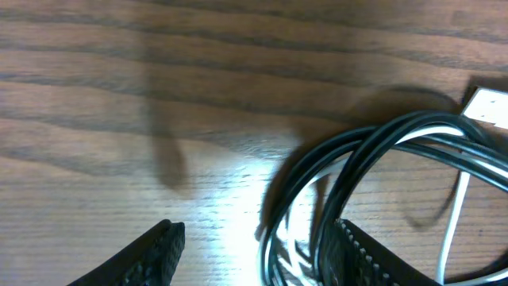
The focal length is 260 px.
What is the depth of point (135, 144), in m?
0.10
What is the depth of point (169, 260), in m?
0.09
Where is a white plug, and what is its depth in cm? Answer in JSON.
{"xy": [486, 110], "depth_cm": 10.3}
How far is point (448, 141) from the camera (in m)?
0.10
